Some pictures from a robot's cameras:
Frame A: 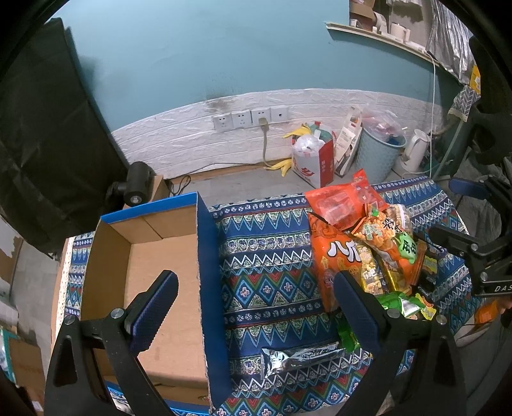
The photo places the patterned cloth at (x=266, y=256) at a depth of 13.2 inches.
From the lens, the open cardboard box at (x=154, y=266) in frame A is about 13.7 inches away.
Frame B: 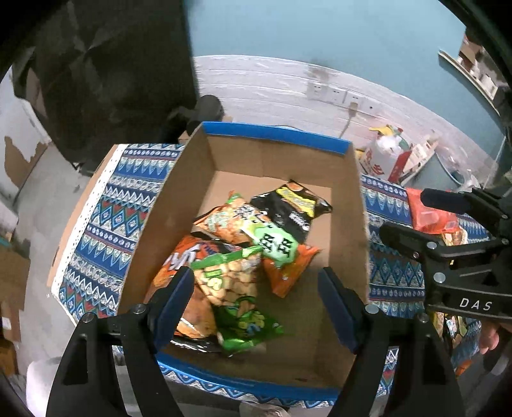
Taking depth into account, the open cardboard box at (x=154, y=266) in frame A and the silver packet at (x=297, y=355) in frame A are 12.1 inches apart.
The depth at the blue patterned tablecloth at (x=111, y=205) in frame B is 12.7 inches.
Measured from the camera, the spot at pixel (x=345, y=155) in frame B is 9.9 inches away.
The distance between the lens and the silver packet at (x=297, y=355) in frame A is 8.4 inches.
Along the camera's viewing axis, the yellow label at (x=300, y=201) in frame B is 10.4 inches out.
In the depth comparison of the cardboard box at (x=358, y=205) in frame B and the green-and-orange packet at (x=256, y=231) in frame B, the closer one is the cardboard box.
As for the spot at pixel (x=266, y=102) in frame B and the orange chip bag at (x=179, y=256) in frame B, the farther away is the spot at pixel (x=266, y=102) in frame B.
